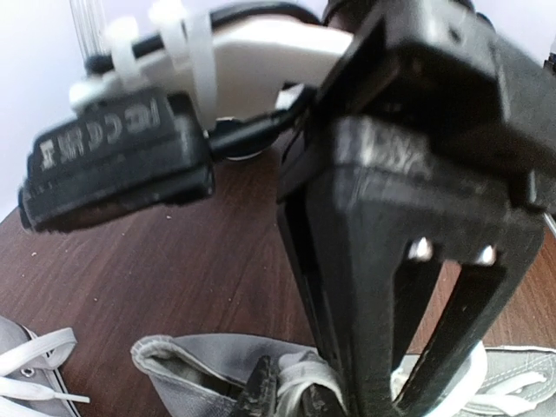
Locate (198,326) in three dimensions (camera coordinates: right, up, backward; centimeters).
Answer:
(-5.7, -7.2, -17.8)

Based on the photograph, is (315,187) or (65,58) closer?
(315,187)

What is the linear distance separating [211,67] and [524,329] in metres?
0.230

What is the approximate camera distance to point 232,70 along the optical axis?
0.061 meters

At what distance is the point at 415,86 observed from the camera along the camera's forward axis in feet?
0.142

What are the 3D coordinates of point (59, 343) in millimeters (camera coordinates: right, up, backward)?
(-127, -71, -120)

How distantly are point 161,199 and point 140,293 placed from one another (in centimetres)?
17.5

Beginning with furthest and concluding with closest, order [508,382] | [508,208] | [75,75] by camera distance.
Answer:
[75,75]
[508,382]
[508,208]

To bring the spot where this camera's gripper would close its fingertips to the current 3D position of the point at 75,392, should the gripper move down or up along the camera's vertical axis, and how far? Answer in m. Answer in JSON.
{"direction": "down", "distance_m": 0.063}

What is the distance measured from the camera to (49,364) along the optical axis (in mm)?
126

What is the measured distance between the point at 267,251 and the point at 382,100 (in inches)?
7.37

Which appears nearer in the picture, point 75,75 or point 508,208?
point 508,208

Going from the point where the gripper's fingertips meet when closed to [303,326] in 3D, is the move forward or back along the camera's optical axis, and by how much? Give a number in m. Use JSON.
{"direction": "forward", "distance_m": 0.081}

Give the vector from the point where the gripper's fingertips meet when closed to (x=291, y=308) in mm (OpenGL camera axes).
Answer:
(3, -7, -92)

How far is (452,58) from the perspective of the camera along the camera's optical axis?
0.035 meters

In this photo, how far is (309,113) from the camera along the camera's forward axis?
0.077 meters

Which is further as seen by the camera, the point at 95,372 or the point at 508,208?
the point at 95,372

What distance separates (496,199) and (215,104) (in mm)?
69

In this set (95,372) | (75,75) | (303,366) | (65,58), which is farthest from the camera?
(75,75)

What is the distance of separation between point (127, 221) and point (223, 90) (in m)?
0.254

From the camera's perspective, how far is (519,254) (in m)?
0.057

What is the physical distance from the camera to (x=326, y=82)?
0.063 metres

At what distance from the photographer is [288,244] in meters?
0.098

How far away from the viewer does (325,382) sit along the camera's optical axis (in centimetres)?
7.4

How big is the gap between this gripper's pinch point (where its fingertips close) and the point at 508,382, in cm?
13.5

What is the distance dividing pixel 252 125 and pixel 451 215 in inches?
2.12

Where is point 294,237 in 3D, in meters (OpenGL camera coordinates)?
(0.003, -0.006, -0.093)
